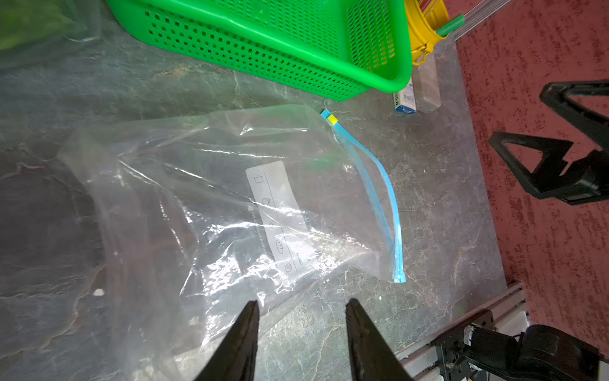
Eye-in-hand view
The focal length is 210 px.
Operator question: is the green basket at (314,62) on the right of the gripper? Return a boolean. true
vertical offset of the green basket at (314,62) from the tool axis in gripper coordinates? You'd move 9.7 cm up.
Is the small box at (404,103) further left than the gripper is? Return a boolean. false
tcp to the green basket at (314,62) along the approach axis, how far I'd say 18.3 cm.
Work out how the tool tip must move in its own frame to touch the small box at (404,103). The gripper should go 20.3 cm right, 3.7 cm up and 38.5 cm forward.
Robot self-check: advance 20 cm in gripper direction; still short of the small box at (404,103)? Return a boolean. true
